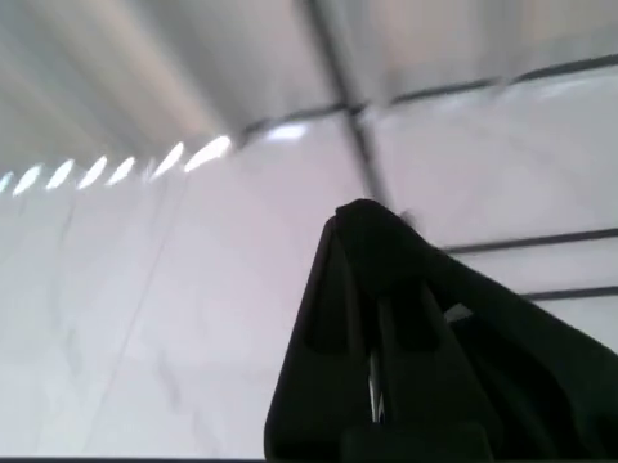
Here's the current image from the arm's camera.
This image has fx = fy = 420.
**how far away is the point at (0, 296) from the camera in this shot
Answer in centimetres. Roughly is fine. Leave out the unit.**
157

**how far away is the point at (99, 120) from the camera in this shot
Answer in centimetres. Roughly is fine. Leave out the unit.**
151

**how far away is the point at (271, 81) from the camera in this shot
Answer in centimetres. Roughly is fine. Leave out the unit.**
145

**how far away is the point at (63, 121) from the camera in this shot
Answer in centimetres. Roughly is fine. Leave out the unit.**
158

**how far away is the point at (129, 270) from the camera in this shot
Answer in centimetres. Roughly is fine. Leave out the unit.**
142

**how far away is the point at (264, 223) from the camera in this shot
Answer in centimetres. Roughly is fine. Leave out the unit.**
133

